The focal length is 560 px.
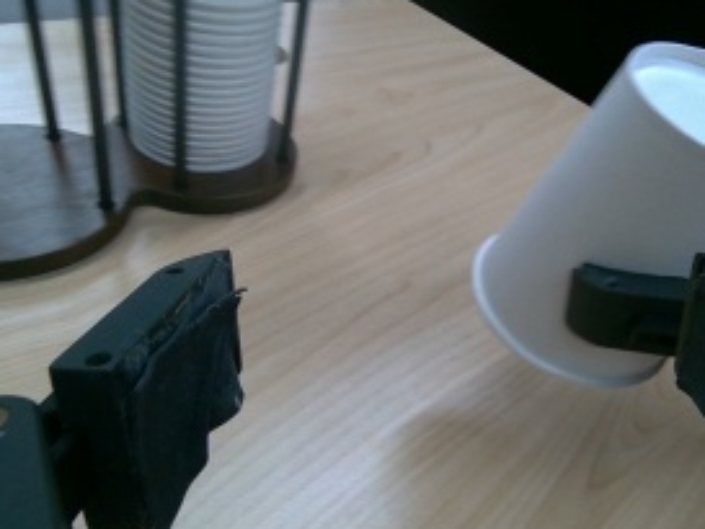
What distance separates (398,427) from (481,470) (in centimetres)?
3.7

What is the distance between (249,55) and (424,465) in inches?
8.12

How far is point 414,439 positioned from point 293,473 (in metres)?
0.051

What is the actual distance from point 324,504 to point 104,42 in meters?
0.376

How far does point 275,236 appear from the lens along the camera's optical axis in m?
0.303

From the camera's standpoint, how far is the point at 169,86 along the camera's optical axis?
276 millimetres

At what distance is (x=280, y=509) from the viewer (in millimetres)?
197

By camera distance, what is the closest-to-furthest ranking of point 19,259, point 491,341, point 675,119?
point 675,119 → point 19,259 → point 491,341

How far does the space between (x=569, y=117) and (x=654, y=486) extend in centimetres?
35.7

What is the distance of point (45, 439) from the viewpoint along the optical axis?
0.210 ft

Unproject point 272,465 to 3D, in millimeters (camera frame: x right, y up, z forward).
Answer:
(-29, -75, 209)

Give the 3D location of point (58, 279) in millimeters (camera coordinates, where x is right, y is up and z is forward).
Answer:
(-128, -7, 256)

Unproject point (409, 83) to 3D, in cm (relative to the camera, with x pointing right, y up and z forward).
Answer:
(4.9, 15.4, 47.5)

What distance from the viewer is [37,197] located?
0.274 m

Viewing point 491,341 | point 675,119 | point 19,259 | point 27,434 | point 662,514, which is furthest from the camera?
point 491,341

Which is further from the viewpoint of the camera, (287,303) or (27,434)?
(287,303)

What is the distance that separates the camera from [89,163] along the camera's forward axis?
300 mm

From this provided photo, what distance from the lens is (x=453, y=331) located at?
0.274 meters

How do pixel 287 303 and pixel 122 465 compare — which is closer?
pixel 122 465

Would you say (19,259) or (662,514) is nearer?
(662,514)

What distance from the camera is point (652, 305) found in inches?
5.60

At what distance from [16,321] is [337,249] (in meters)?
0.147

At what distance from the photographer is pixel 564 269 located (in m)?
0.165
